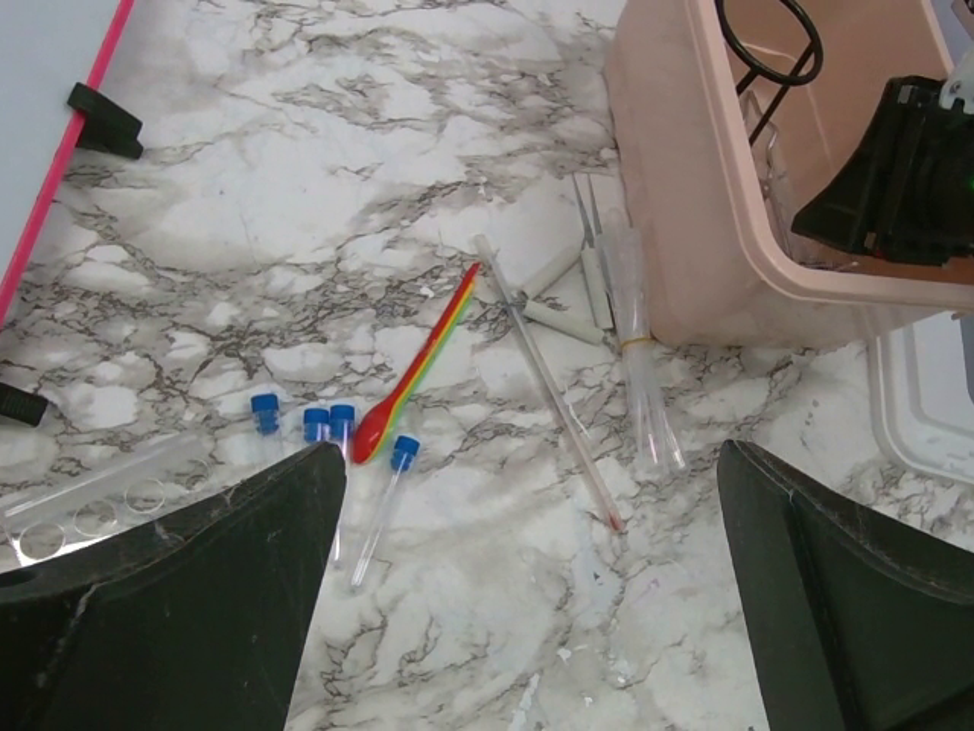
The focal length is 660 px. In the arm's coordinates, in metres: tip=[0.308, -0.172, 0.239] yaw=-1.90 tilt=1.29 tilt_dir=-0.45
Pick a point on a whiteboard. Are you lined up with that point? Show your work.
Whiteboard: pixel (6, 52)
Where the gripper would land if it went straight down: (379, 564)
Gap right in the picture ≈ -0.194 m
Gap up in the picture ≈ 0.207 m
Picture right, in the arm's axes = (cos(yaw), sin(yaw)) = (cos(-1.90), sin(-1.90)) = (-0.323, -0.946)
Picture up, in the arm's axes = (-sin(yaw), cos(yaw)) = (0.946, -0.323)
Move = gap right * picture right + gap up * picture up = -0.194 * (-0.323, -0.946) + 0.207 * (0.946, -0.323) = (0.258, 0.117) m
Target = tip + move = (0.308, -0.172) + (0.258, 0.117) = (0.566, -0.055) m
Length of the move = sqrt(0.258^2 + 0.117^2) = 0.283 m
Lined up (within 0.02 m)? 0.283 >= 0.02, so no
